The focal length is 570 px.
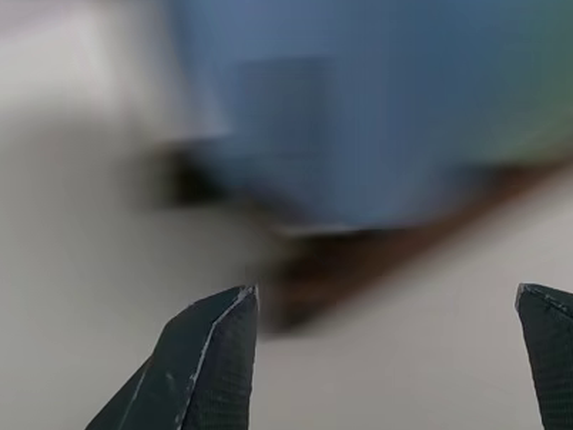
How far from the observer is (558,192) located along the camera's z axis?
263mm

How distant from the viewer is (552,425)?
0.08 metres

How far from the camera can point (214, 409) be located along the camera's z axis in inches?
2.84

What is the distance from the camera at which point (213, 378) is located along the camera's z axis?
73mm
